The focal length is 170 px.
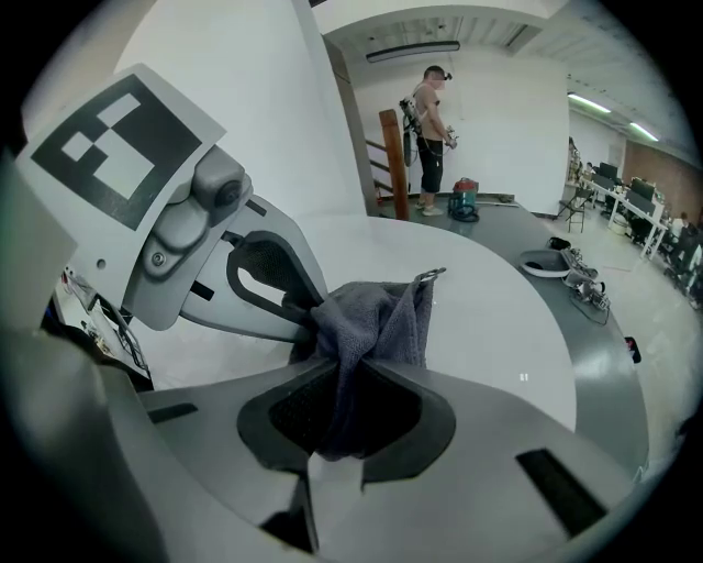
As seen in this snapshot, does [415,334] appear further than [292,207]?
No

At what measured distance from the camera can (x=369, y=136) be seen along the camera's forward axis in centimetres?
190.9

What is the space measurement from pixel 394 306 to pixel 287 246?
0.090 m

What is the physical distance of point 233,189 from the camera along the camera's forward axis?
0.061m

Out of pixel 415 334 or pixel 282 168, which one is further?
pixel 282 168

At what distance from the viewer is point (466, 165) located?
2.047 meters

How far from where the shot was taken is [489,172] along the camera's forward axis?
1.940 m

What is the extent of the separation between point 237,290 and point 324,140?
1.341 ft

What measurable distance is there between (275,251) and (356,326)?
7.5cm

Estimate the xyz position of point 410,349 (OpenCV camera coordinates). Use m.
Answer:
(0.042, 0.052, 0.112)

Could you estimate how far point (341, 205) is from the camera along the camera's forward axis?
0.423 meters

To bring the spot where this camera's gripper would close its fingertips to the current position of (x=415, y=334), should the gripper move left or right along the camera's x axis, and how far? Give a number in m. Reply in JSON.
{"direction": "right", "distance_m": 0.054}

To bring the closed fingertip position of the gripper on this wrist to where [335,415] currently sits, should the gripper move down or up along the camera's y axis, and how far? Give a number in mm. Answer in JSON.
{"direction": "down", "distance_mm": 43}

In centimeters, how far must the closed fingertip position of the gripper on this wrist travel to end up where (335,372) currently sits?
1.4

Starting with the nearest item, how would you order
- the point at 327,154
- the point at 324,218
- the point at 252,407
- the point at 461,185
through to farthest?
the point at 252,407
the point at 327,154
the point at 324,218
the point at 461,185

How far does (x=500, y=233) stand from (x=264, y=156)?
2161mm

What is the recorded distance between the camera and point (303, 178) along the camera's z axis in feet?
1.325

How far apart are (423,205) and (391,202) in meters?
0.507

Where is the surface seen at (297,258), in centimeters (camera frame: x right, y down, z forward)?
(-3.8, -1.3, 11.0)

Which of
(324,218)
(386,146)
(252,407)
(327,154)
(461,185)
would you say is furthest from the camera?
(461,185)

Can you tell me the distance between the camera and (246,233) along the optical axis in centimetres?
8.5

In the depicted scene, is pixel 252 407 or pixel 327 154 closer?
pixel 252 407

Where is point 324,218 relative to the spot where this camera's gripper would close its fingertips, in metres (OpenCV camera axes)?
(-0.068, -0.216, 0.326)

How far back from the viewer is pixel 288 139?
33.7cm

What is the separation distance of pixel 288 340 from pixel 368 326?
0.178 feet

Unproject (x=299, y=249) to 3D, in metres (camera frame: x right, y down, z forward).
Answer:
(-0.037, -0.020, 0.112)

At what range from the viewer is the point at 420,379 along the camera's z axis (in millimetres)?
68
